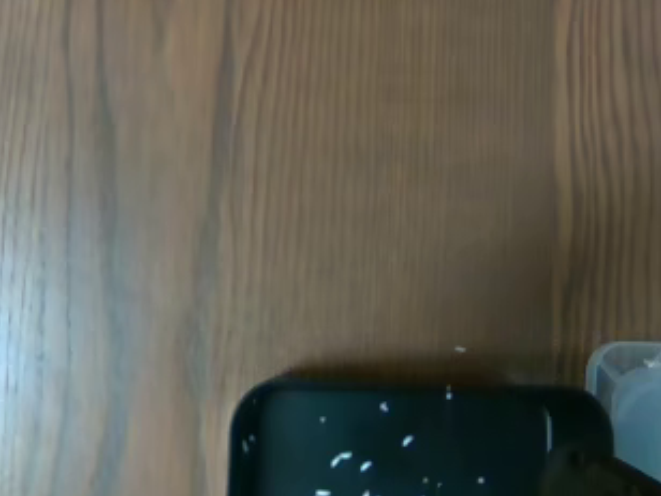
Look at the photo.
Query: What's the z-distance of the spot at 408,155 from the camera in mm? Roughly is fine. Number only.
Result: 394
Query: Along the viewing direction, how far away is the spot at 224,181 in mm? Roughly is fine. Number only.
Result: 368
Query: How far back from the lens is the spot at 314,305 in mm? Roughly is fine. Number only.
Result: 373
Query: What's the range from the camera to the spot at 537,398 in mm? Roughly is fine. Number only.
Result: 387
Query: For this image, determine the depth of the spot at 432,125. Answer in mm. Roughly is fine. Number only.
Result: 399
